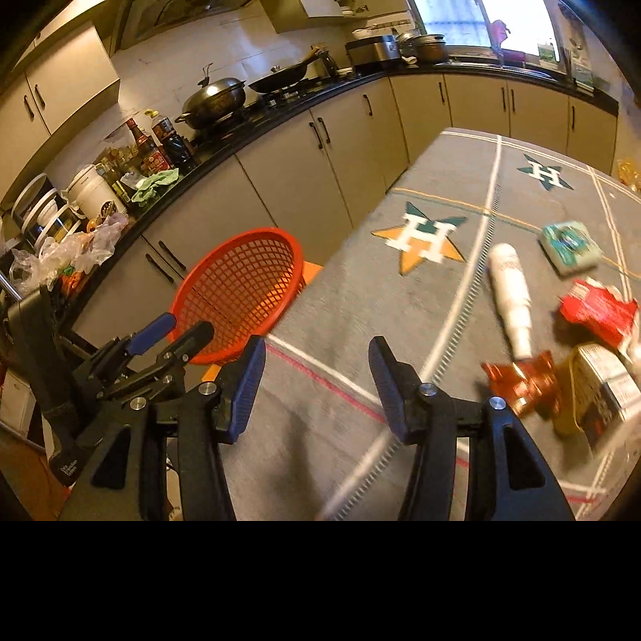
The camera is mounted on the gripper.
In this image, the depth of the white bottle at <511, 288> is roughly 14.4 cm.
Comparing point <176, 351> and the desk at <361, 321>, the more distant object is the desk at <361, 321>.
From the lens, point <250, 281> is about 40.0 cm away.
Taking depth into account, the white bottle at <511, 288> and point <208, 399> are 20.2 cm apart.
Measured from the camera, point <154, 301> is 65.7 cm away.
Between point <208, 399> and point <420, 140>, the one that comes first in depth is point <208, 399>.
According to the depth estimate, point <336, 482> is 12.3 cm from the camera.
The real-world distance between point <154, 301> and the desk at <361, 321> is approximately 71.7 cm.
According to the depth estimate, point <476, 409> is 6.6 cm from the camera.
